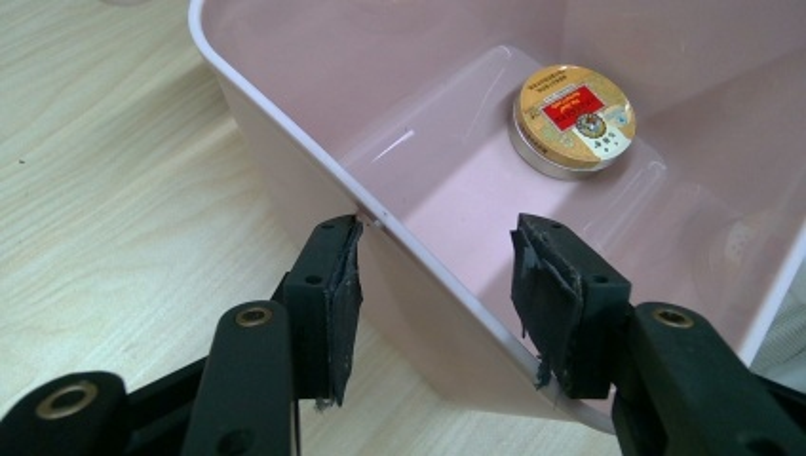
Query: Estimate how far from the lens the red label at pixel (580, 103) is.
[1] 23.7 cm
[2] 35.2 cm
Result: 1
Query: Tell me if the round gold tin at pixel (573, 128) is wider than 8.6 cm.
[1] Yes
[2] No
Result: 2
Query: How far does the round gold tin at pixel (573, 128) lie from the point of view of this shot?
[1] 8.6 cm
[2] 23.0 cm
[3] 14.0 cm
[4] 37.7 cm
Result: 2
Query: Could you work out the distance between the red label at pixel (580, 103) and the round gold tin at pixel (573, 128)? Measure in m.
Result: 0.019 m.
